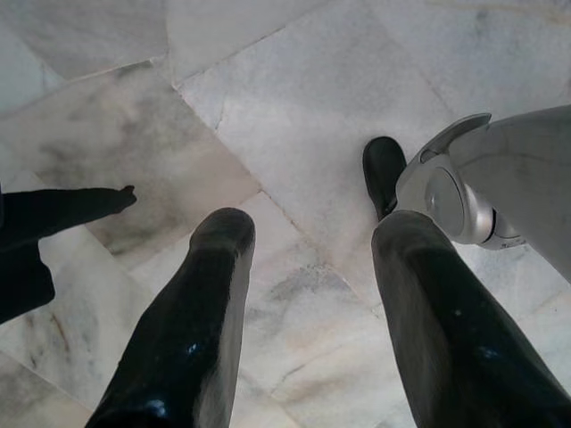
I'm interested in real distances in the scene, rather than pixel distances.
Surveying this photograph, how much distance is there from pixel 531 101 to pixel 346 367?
556 millimetres

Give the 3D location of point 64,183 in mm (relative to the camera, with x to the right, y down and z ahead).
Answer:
(-404, -63, 642)

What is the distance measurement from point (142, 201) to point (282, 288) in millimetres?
296

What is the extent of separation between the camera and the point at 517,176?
0.647 feet

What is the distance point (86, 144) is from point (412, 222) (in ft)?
2.195

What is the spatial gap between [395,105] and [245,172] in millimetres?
269

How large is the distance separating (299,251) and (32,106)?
53.4 centimetres

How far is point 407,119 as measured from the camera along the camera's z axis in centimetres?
57.5

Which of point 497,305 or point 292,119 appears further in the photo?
point 292,119

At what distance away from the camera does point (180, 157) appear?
0.614 m

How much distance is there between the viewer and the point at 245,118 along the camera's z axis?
0.592m

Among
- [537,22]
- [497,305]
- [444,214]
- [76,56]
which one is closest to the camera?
[497,305]

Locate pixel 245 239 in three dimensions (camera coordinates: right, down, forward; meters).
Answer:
(-0.010, 0.006, 0.091)

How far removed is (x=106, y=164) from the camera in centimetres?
62.9

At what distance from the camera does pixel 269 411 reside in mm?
710

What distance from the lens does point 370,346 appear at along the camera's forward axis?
2.179 feet

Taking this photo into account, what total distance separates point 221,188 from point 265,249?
0.131 m

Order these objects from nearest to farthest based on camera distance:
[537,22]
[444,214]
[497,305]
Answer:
[497,305], [444,214], [537,22]

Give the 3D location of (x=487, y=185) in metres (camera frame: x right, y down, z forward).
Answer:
(0.126, -0.020, 0.223)

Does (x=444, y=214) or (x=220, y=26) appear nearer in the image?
(x=444, y=214)

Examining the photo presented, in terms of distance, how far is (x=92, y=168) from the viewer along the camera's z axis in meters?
0.632

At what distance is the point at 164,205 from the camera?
634 millimetres

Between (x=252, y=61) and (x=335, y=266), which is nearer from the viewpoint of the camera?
(x=252, y=61)
